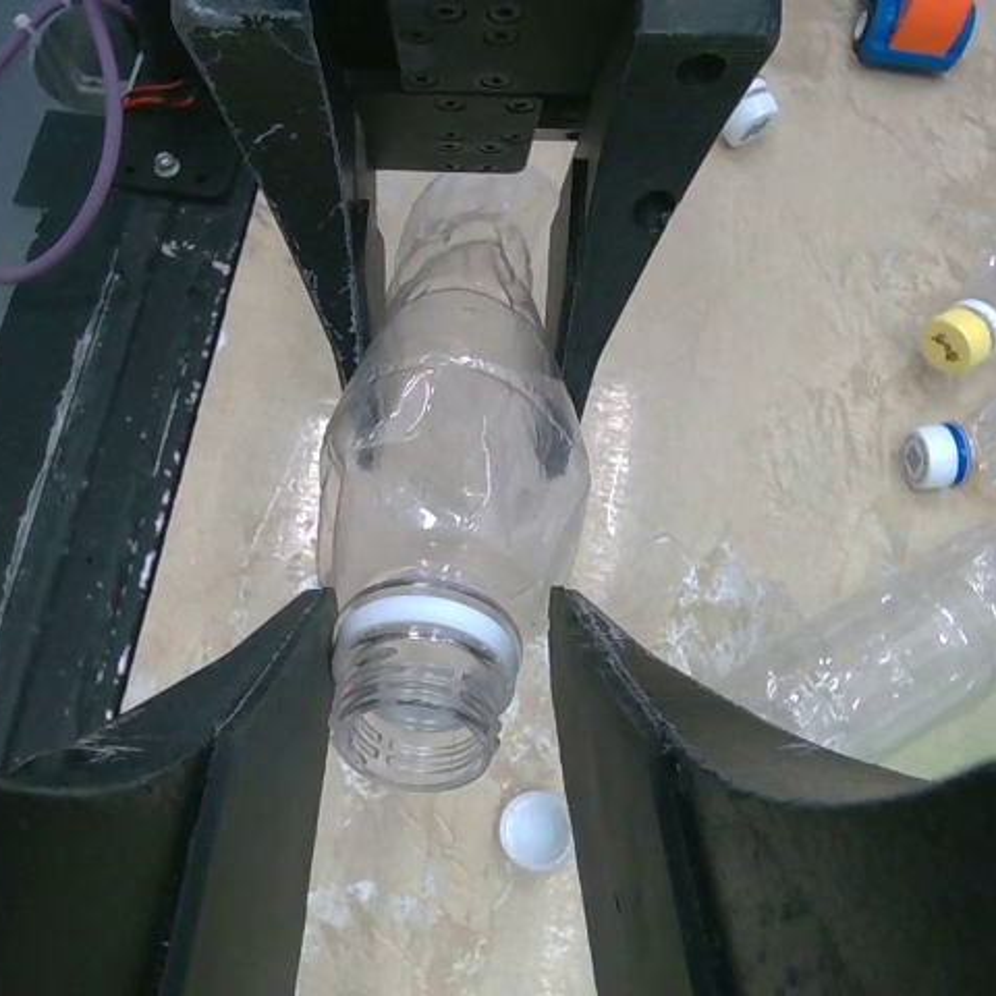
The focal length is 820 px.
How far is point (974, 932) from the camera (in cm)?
3.4
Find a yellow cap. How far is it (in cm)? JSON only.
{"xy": [957, 343], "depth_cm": 38.1}
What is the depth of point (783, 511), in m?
0.396
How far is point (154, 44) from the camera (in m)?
0.448
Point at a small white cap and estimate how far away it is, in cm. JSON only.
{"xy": [532, 828], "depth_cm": 35.0}
